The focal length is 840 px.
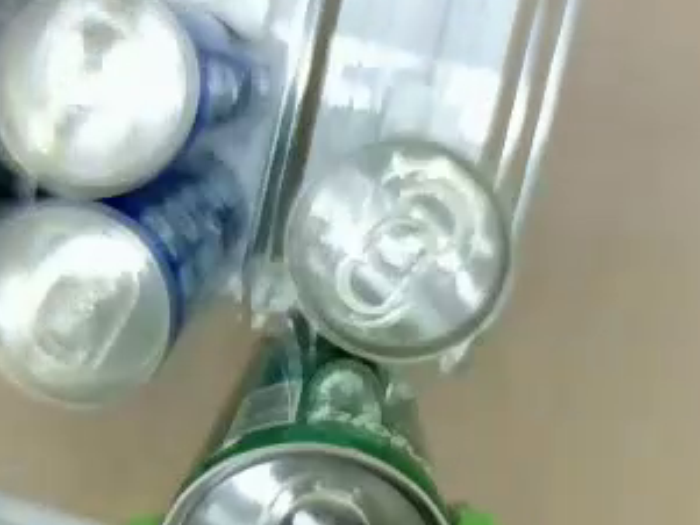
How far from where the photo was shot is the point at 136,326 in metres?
0.197

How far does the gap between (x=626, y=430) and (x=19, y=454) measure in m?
0.274

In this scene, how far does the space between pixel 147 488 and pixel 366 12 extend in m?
0.226

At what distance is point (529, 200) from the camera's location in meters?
0.329

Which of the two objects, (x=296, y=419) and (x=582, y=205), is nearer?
(x=296, y=419)

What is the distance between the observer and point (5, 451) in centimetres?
36.6

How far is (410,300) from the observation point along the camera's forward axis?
0.615 feet

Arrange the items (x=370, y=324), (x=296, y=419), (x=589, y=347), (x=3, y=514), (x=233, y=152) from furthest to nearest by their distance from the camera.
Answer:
(x=3, y=514) > (x=589, y=347) > (x=233, y=152) > (x=370, y=324) > (x=296, y=419)

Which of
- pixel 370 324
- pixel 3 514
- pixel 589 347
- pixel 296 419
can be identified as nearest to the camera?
pixel 296 419

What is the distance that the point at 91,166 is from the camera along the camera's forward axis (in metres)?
0.188

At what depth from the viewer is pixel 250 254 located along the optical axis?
333 millimetres

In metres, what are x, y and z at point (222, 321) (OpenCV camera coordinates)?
(-0.053, 0.024, 0.346)

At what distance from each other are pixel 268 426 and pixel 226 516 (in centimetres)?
1.8

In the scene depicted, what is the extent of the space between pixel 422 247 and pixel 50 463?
0.254m

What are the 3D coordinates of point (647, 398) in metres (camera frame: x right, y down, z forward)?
(0.128, 0.058, 0.346)

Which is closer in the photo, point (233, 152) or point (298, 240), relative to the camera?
point (298, 240)

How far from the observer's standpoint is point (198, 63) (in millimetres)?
187

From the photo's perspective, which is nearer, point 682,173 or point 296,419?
point 296,419

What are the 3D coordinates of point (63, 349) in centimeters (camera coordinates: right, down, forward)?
(-7.0, 2.1, 19.9)

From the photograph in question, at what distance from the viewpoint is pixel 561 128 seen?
0.321 metres

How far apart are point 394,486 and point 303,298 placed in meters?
0.076

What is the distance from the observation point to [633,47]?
1.024 feet

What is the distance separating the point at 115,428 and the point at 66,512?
0.054 m
